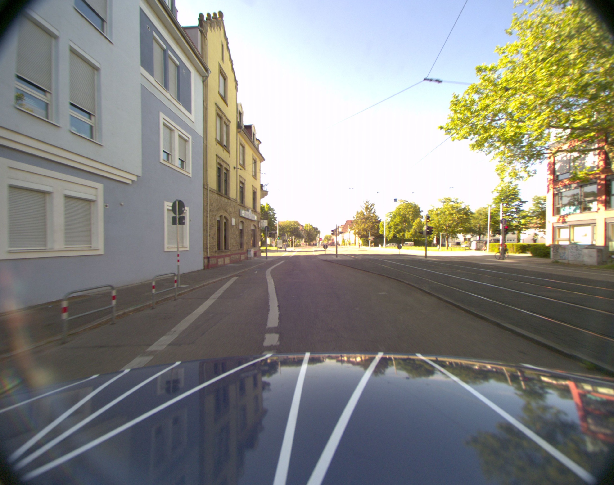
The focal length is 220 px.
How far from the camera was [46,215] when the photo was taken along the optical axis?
565 centimetres

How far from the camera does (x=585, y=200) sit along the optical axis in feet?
58.4

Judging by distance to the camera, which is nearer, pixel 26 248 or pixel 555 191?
pixel 26 248

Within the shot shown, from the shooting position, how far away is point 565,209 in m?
19.2

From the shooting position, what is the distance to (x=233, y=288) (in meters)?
8.53

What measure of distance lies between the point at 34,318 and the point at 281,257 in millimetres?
20162

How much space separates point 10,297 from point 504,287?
45.1ft

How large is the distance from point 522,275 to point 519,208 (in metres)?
34.6

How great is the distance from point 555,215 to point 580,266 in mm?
8702

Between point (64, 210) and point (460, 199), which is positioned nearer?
point (64, 210)

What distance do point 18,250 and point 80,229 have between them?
1.45 metres

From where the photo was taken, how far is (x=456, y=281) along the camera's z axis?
847 cm

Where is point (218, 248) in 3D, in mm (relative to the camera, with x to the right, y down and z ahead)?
(-6343, 246, 15305)

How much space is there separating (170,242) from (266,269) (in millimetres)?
5750

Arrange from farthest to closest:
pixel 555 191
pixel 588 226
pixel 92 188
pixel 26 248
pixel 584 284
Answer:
1. pixel 555 191
2. pixel 588 226
3. pixel 584 284
4. pixel 92 188
5. pixel 26 248

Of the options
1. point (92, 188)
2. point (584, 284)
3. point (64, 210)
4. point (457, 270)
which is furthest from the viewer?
point (457, 270)

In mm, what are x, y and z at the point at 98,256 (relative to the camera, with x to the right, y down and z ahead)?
(-6654, 358, 6856)

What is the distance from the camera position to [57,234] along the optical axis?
19.1ft

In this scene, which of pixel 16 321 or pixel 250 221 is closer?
pixel 16 321

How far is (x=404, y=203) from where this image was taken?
192 feet

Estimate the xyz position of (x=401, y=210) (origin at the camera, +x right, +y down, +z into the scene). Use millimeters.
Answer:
(27099, -10004, 62396)

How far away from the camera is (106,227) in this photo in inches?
281

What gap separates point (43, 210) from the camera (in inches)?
221
